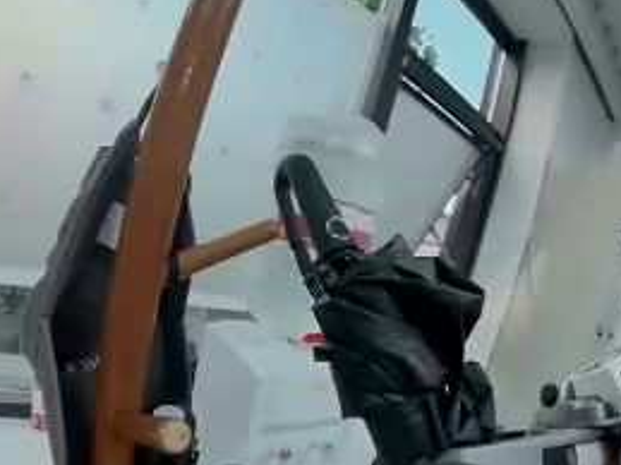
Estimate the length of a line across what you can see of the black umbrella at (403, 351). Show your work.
Physical size ≈ 8.4 cm
Opposite edges: (332, 372), (468, 334)
Apparent size = sqrt((468 - 332)^2 + (372 - 334)^2) = 141 px
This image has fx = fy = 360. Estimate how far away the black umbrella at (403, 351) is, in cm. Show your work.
Depth = focal length * physical size / apparent size = 360 * 8.4 / 141 = 21.4 cm
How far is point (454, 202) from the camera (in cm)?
189.7
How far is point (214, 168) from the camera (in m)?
1.062
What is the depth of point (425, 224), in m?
1.892
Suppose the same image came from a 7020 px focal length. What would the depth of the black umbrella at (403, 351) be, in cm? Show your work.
Depth = focal length * physical size / apparent size = 7020 * 8.4 / 141 = 418.2 cm
